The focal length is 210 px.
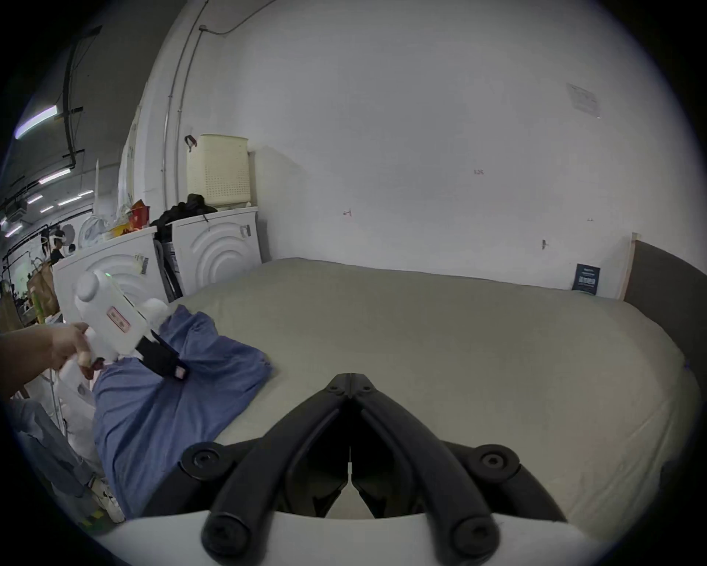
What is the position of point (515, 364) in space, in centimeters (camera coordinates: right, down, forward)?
(32.8, 16.4, 32.0)

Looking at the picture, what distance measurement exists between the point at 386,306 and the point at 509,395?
16.12 inches

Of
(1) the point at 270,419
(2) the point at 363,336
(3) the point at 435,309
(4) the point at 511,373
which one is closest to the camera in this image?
(1) the point at 270,419

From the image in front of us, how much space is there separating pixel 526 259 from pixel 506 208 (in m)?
0.249

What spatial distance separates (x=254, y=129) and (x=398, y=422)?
1.744 meters

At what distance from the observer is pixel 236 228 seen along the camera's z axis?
3.538ft

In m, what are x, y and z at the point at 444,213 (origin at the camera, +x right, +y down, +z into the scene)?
(0.408, -0.316, 0.852)

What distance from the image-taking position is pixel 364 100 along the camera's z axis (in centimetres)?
79.6

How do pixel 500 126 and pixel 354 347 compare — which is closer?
pixel 354 347

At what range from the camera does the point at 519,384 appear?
0.271 metres

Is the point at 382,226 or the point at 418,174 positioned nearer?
the point at 418,174

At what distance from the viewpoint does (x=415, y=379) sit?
1.092 feet

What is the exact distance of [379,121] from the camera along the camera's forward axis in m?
0.816

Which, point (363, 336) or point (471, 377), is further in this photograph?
point (363, 336)

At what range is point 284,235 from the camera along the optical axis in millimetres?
1311

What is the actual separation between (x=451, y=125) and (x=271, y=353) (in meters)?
1.087

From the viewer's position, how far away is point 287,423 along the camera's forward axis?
0.063m

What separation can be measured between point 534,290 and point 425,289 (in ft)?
1.558

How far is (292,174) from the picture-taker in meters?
1.129

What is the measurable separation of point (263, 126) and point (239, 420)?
1.618 metres

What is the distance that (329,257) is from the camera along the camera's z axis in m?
1.205

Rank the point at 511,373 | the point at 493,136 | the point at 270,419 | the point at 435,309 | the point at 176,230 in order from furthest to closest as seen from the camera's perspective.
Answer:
1. the point at 176,230
2. the point at 493,136
3. the point at 435,309
4. the point at 511,373
5. the point at 270,419

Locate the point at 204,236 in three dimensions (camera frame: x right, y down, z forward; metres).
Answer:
(-0.779, -0.243, 0.894)
